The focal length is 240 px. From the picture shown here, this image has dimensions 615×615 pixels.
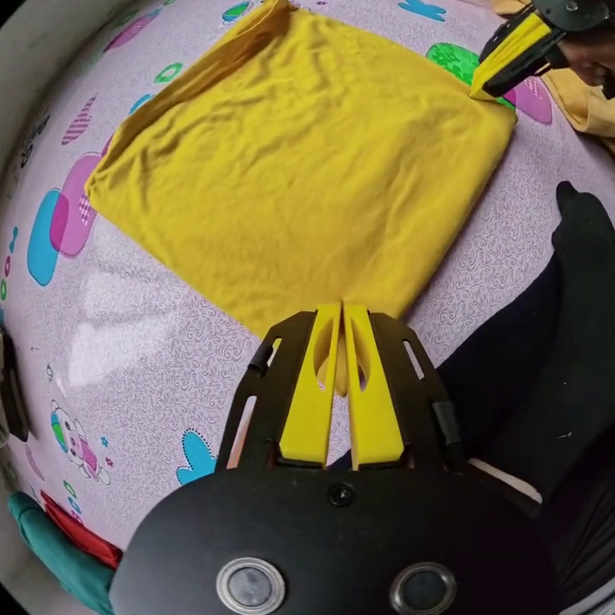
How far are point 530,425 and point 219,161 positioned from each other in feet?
1.24

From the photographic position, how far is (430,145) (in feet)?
0.59

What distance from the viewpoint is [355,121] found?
18.6 cm

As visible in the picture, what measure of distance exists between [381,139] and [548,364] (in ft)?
0.88

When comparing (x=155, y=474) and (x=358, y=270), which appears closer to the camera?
(x=358, y=270)

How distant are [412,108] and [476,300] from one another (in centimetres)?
20.1

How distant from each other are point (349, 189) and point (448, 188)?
0.09 m

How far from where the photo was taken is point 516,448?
14.2 cm

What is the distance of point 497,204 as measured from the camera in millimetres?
190

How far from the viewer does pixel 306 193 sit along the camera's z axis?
19.2 cm

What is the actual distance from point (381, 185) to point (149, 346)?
0.28 m

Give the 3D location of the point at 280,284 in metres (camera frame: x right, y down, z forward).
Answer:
(-0.022, -0.019, 0.199)

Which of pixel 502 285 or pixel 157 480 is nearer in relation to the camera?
pixel 502 285

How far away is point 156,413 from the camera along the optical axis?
0.766ft

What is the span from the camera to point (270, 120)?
0.640 ft

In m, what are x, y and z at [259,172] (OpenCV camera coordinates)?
(-0.044, -0.118, 0.196)

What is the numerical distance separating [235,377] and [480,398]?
0.23 metres

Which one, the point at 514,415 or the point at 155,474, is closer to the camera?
the point at 514,415

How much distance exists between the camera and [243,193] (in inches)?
7.80

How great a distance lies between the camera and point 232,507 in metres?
0.04

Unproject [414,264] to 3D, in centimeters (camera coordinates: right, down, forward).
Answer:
(8.7, -3.6, 18.6)
